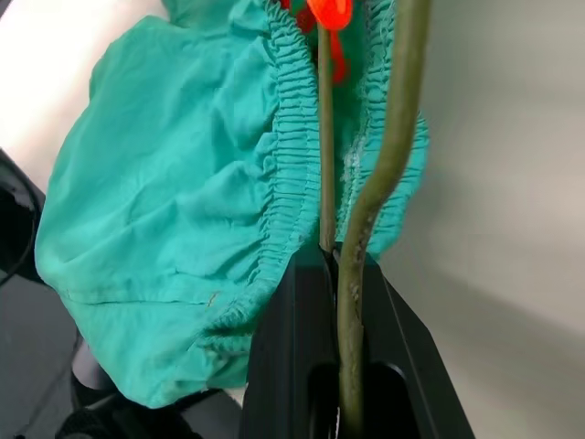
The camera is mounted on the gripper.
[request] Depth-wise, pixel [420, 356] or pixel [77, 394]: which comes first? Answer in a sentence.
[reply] Between pixel [420, 356] and pixel [77, 394], the one that comes first in depth is pixel [420, 356].
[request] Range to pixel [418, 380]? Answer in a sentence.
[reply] Measured from the camera, pixel [418, 380] is 58 millimetres away.
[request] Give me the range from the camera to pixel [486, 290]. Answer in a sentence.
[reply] In camera coordinates, pixel [486, 290] has a depth of 149 millimetres.
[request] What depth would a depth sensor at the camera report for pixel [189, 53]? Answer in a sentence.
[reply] The estimated depth of pixel [189, 53] from the camera is 195 millimetres.
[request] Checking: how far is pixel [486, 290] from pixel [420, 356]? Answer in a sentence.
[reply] As the crow flies, pixel [486, 290] to pixel [420, 356] is 107 millimetres.
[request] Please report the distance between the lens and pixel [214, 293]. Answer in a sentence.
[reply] Pixel [214, 293] is at a depth of 125 millimetres.
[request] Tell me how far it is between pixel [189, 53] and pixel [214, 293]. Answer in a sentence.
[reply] The distance from pixel [189, 53] to pixel [214, 293] is 139 millimetres.
